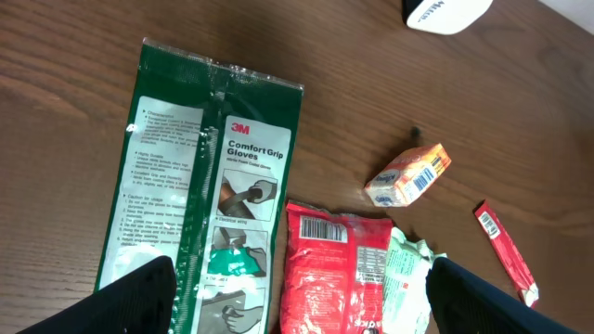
Operator: Is 20 centimetres more than the distance from the fingertips to the red stick packet seen at x=510, y=258?
Robot: No.
Operator: how far do I still have to push forward to be even with the small orange box seen at x=413, y=171
Report lengths in cm.
Robot: 18.0 centimetres.
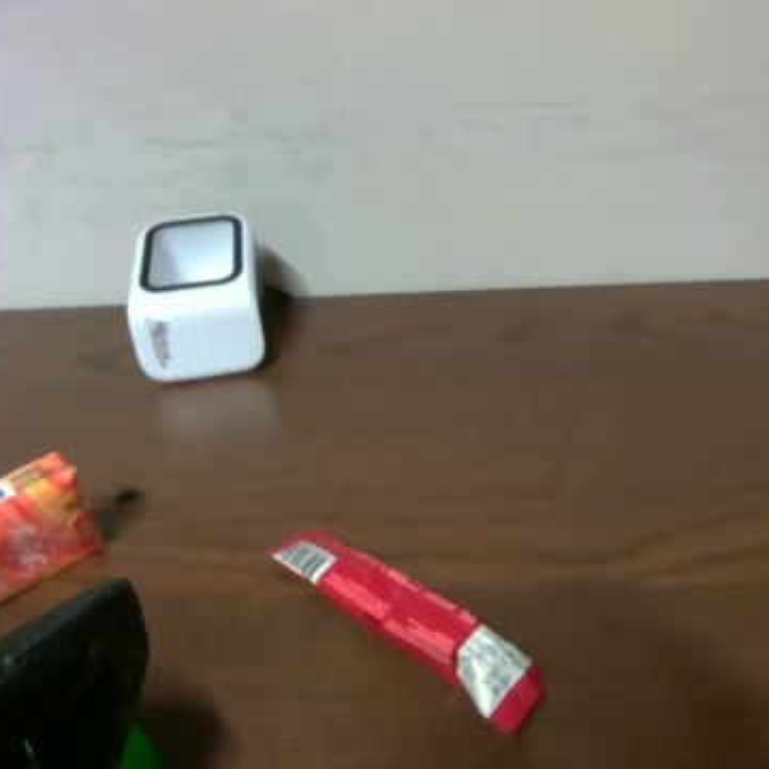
Operator: Is 10 centimetres more than the distance from the fingertips to the red stick packet seen at x=389, y=601?
Robot: No.
